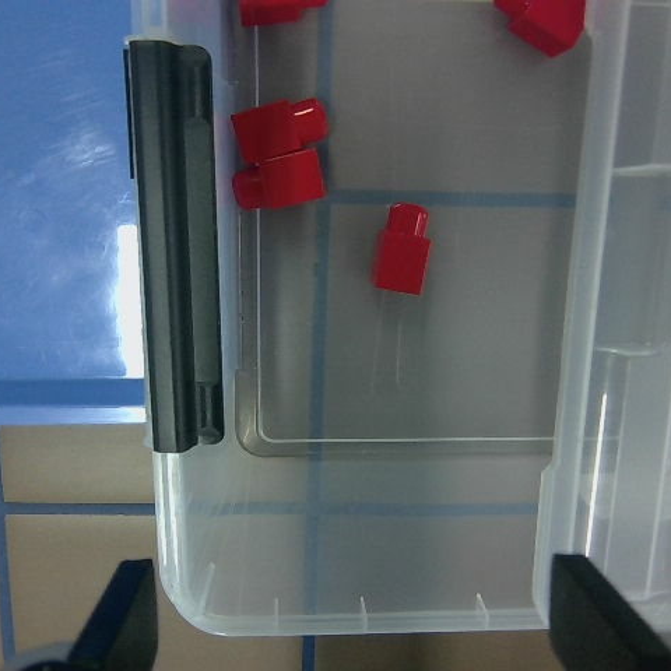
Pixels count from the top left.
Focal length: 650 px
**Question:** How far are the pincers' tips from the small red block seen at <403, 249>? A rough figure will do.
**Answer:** about 29 centimetres

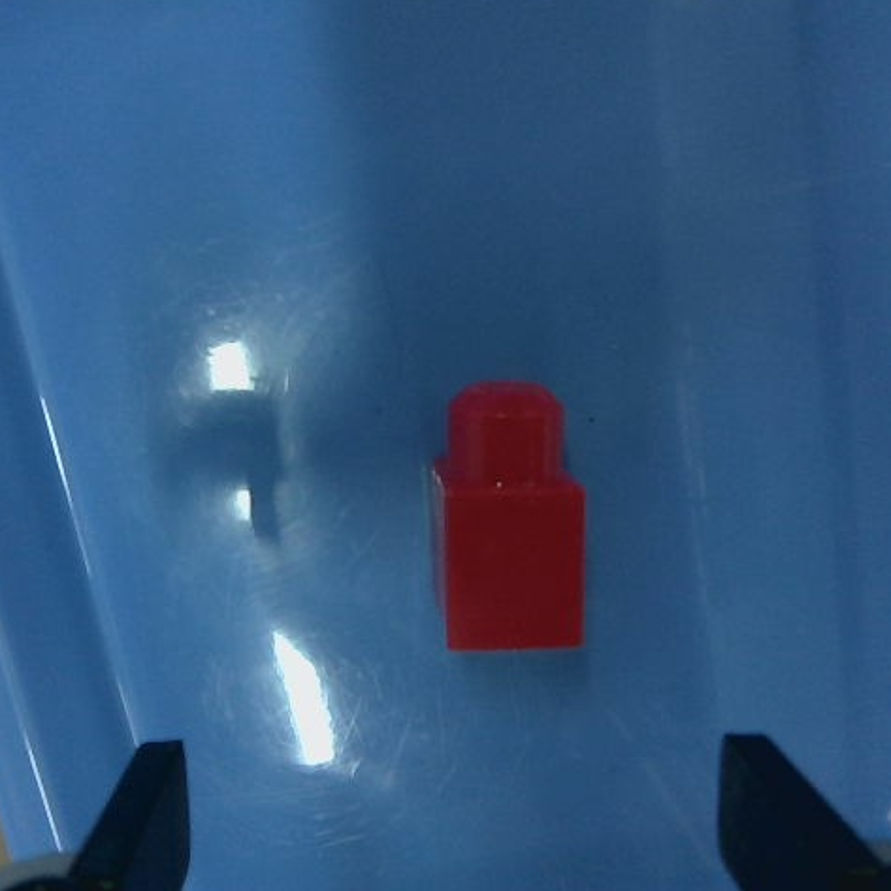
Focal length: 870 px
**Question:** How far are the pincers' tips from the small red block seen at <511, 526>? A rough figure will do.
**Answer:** about 5 centimetres

